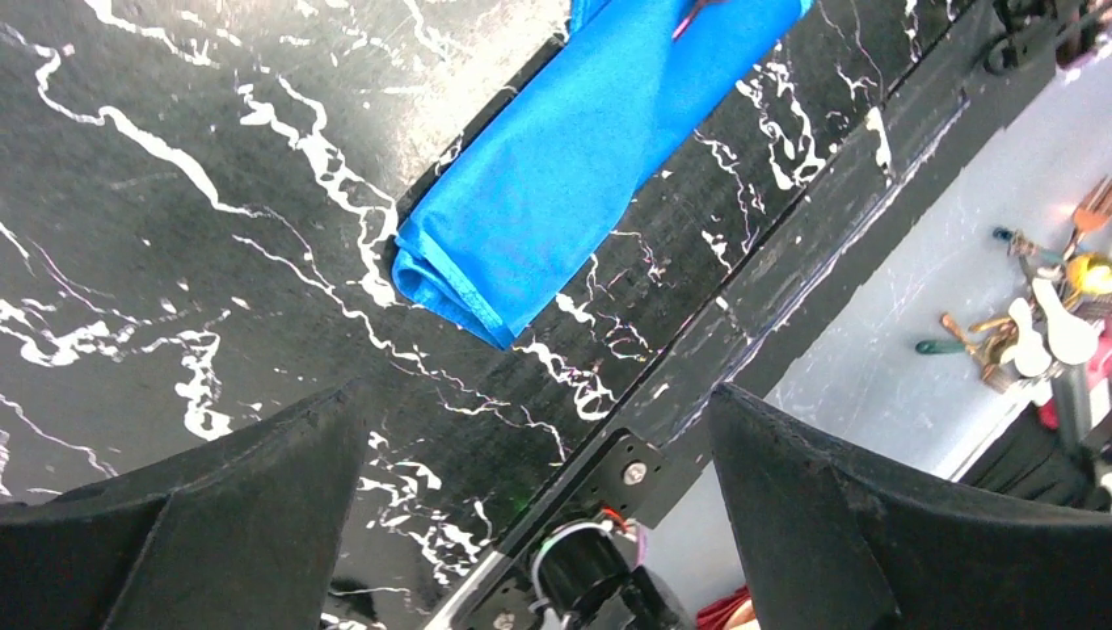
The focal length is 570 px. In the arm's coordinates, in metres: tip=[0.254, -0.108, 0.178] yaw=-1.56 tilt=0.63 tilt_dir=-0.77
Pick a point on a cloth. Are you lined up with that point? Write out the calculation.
Cloth: pixel (504, 230)
Where the gripper would land if lowered straight down: (400, 239)
Error right in the image ≈ 0.051 m
Error up in the image ≈ -0.002 m
Image right, in the arm's axes = (cos(yaw), sin(yaw)) = (cos(-1.56), sin(-1.56)) = (0.011, -1.000)
Image up, in the arm's axes = (-sin(yaw), cos(yaw)) = (1.000, 0.011)
Move = error right × image right + error up × image up = 0.051 × (0.011, -1.000) + (-0.002) × (1.000, 0.011) = (-0.001, -0.051) m
Goal = tip + move = (0.254, -0.108) + (-0.001, -0.051) = (0.253, -0.159) m
Distance to move = √((-0.001)² + (-0.051)²) = 0.051 m
Lined up (within 0.02 m)? 0.051 ≥ 0.02, so no
